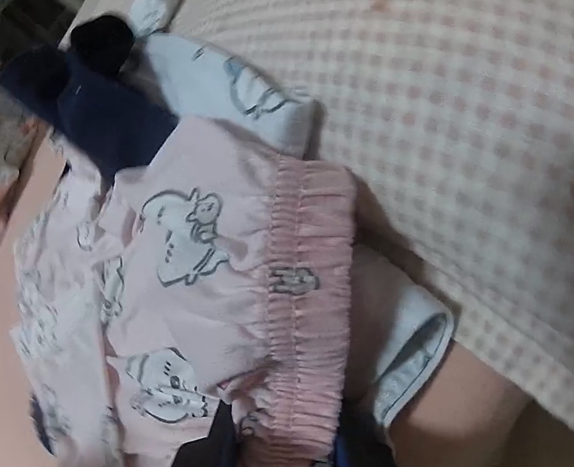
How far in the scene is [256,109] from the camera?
0.10m

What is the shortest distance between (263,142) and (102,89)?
9.9 cm

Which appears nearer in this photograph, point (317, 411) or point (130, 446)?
point (317, 411)

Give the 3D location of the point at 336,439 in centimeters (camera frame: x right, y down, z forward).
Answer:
(1.2, 5.0, 8.5)

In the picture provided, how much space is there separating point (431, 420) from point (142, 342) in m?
0.11

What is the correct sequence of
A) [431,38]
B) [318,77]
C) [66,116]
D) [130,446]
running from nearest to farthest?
1. [431,38]
2. [318,77]
3. [130,446]
4. [66,116]

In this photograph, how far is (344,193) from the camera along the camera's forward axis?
0.279 ft

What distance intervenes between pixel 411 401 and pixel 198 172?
0.09m

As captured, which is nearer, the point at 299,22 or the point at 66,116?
the point at 299,22

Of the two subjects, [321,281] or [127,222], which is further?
[127,222]

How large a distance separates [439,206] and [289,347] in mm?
45

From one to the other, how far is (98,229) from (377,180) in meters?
0.15

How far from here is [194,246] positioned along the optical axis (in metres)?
0.10

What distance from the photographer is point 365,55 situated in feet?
0.27

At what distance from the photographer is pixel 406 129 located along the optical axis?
0.08 meters

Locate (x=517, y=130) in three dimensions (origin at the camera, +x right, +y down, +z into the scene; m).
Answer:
(0.042, -0.021, 0.062)

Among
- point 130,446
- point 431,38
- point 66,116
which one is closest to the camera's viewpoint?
point 431,38

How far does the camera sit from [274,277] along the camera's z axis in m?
0.09

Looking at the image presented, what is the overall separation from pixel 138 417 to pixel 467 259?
130mm

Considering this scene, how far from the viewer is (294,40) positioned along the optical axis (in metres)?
0.10

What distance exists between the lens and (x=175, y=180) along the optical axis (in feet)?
0.36

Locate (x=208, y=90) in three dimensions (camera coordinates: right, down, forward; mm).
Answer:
(-25, -47, 118)

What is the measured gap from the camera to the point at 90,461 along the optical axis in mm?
147
